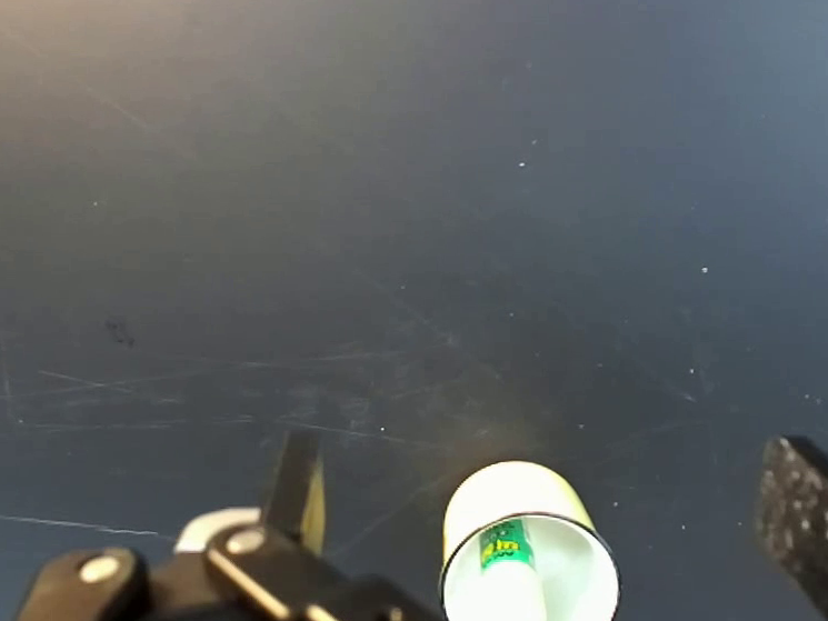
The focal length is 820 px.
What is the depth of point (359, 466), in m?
0.505
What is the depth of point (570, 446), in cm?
49.6
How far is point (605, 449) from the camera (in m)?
0.496
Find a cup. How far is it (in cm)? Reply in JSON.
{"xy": [522, 486], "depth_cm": 45.9}
